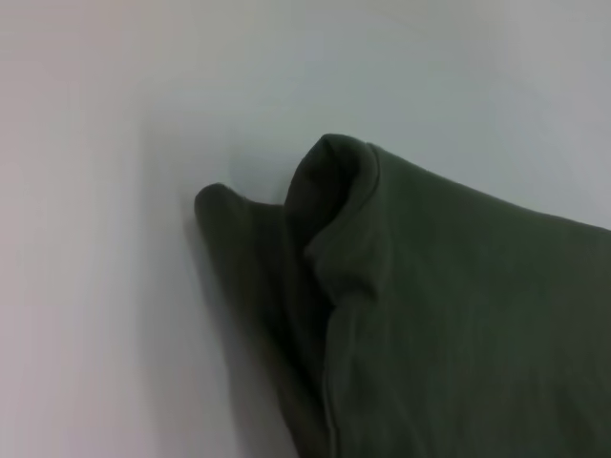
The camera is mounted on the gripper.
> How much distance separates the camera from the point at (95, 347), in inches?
About 6.7 in.
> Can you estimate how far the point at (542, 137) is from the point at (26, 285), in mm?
I get 413 mm.
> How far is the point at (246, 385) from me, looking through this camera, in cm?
It's 19.4 cm away.
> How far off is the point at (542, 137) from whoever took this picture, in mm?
It's roughly 465 mm from the lens.
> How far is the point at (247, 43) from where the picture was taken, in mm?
Maybe 291 mm.
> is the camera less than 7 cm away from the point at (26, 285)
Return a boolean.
false
